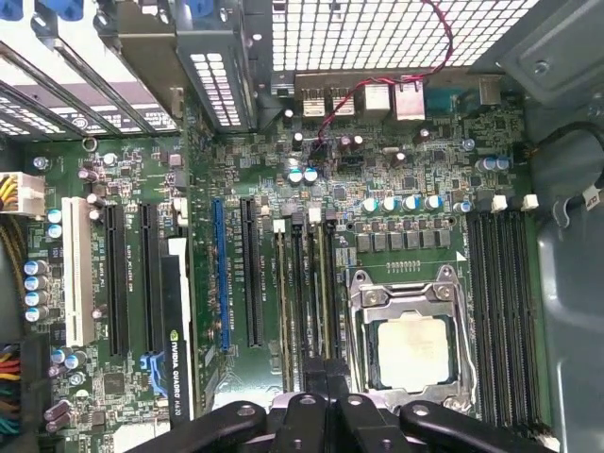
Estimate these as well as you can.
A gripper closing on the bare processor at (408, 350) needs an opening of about 4 cm.
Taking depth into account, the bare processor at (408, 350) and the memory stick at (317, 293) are 7 cm apart.
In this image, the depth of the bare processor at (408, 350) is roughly 23 cm.
